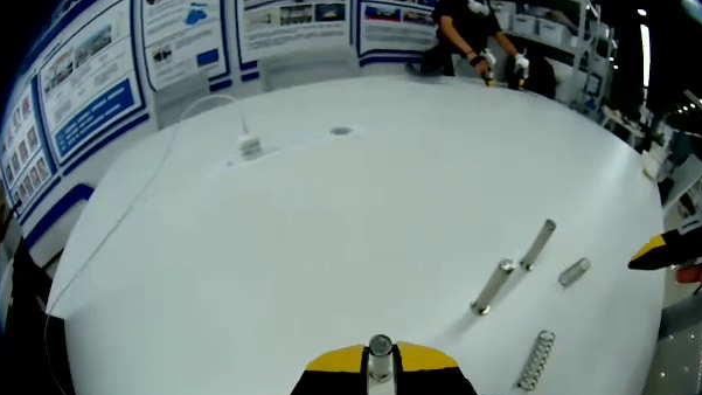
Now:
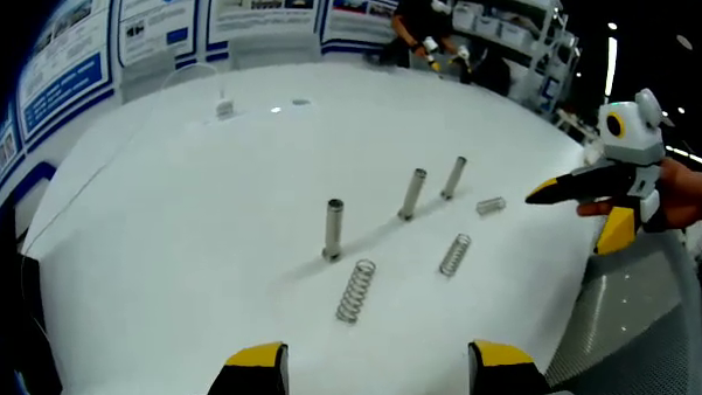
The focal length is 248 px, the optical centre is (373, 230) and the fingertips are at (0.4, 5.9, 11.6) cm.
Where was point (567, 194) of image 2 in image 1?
[673, 256]
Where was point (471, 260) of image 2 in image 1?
[554, 359]
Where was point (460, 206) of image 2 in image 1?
[540, 275]
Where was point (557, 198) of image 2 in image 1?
[663, 261]
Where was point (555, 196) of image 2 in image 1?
[660, 260]
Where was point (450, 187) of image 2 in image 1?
[531, 257]
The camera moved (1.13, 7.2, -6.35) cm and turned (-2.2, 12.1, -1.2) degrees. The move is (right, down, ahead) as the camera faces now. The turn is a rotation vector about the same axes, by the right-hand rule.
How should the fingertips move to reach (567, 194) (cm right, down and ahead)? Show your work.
Same point in image 1: (673, 256)
Lens distortion: too large to triangulate
Depth ≈ 22.3 cm
Right of the camera ≈ 22.6 cm
Down from the camera ≈ -4.2 cm
From the fingertips = (right, down, depth) - fingertips = (22.6, -4.2, 22.3) - (0.4, 5.9, 11.6) = (22.2, -10.1, 10.7) cm
Between the fingers? no
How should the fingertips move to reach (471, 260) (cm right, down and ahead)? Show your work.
Same point in image 1: (554, 359)
Lens distortion: too large to triangulate
Depth ≈ 23.9 cm
Right of the camera ≈ 10.0 cm
Down from the camera ≈ 3.0 cm
From the fingertips = (right, down, depth) - fingertips = (10.0, 3.0, 23.9) - (0.4, 5.9, 11.6) = (9.6, -2.9, 12.3) cm
Between the fingers? no
